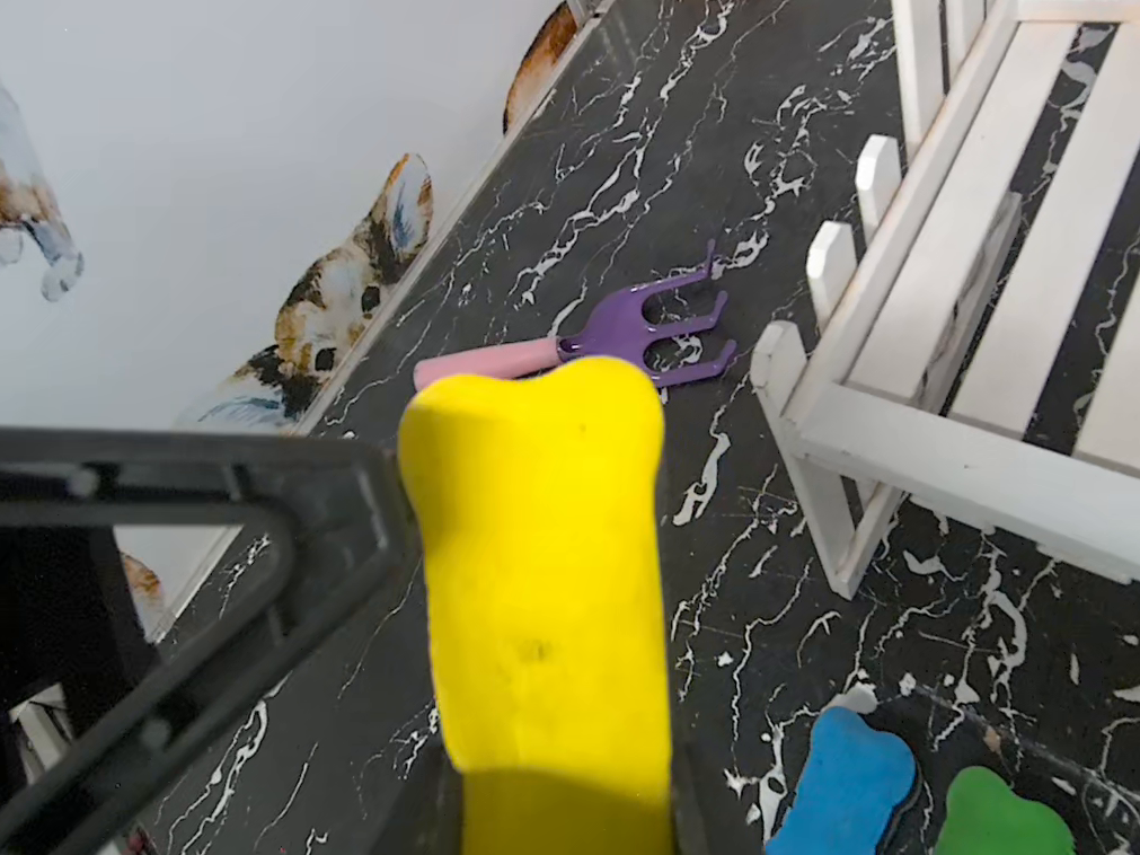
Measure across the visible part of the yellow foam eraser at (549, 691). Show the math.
Actual size ≈ 2.6 cm
Opposite edges: (438, 698), (668, 685)
Size in pixels = √((668 − 438)² + (698 − 685)²) = 230 px
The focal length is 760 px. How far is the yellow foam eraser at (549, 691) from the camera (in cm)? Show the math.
Distance from the camera = focal length × actual size / size in pixels = 760 × 2.6 / 230 = 8.6 cm
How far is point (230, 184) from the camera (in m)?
0.550
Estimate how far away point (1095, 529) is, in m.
0.182
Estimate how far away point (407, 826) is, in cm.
7.8
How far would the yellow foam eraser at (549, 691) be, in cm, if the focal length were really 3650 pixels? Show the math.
Distance from the camera = focal length × actual size / size in pixels = 3650 × 2.6 / 230 = 41.3 cm
